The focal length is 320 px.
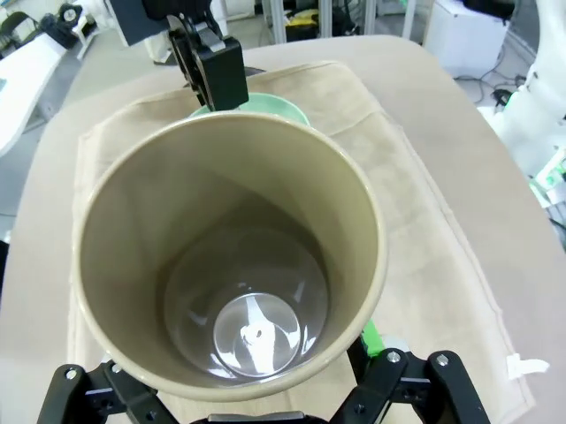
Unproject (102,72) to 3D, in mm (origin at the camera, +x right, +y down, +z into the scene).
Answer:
(-1348, -1125, 2046)

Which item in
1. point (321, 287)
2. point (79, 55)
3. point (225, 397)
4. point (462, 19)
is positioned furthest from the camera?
point (79, 55)

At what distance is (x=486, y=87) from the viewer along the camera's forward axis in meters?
1.688

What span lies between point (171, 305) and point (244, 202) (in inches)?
2.27

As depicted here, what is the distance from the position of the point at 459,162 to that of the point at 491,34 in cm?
189.9

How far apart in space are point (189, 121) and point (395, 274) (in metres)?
0.187

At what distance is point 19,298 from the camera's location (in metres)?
0.249

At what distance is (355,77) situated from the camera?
335mm

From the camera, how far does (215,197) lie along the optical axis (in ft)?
0.445

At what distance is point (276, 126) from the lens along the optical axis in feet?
0.359

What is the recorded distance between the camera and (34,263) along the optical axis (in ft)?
0.884

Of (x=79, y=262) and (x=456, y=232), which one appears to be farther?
(x=456, y=232)

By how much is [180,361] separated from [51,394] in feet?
0.180

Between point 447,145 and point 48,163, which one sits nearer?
point 447,145

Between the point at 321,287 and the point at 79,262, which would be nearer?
the point at 79,262

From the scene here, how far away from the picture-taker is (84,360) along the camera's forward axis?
20.4 cm

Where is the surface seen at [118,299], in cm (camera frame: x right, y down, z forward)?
(-5.3, 2.7, 9.6)

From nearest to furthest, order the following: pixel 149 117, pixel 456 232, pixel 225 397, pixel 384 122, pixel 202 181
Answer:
pixel 225 397, pixel 202 181, pixel 456 232, pixel 384 122, pixel 149 117

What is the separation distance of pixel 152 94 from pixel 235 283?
341mm

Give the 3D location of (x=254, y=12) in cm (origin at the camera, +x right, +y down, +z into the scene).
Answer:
(-18.1, -165.5, 221.3)

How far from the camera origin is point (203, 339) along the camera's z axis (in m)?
0.144

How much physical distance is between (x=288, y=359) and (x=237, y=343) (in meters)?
0.026

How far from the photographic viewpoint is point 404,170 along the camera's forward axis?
0.868 ft
